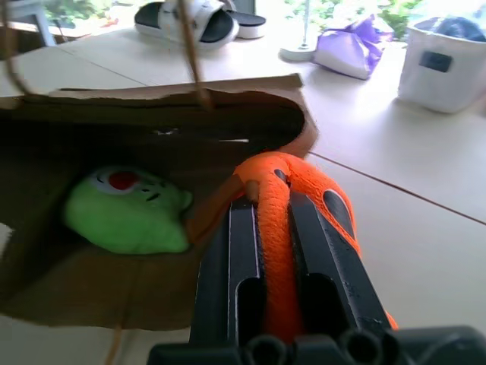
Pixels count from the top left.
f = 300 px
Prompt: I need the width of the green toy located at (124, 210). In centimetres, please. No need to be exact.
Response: 8 cm

